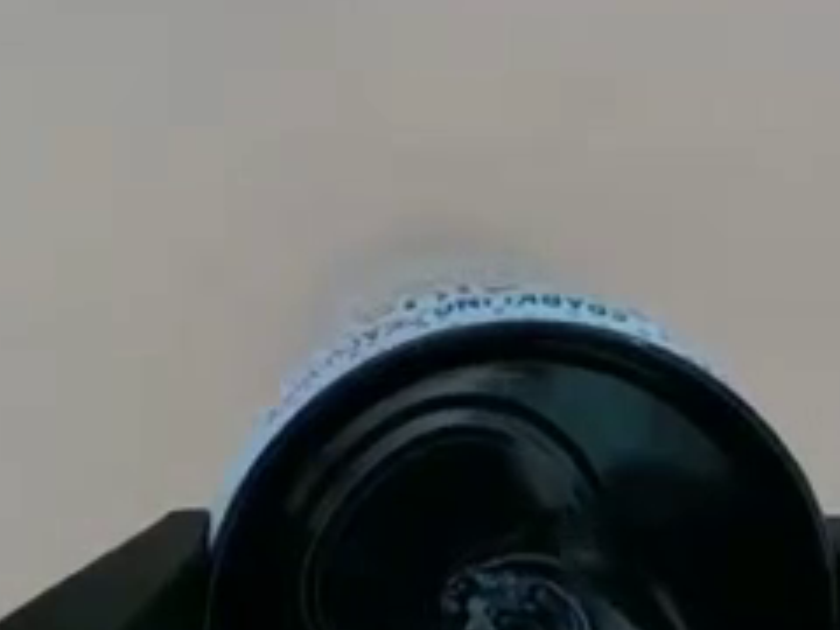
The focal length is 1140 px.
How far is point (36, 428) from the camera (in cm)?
26.1
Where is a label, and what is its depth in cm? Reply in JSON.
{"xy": [467, 306], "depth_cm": 9.3}
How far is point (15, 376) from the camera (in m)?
0.261
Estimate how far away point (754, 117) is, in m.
0.248
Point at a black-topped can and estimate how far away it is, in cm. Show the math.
Pixel: (519, 621)
Opposite edges: (211, 609), (831, 609)
Size in pixels = 831 - 211 = 620 px
Physical size: about 5.2 cm
Depth = focal length * physical size / size in pixels = 1140 * 5.2 / 620 = 9.6 cm
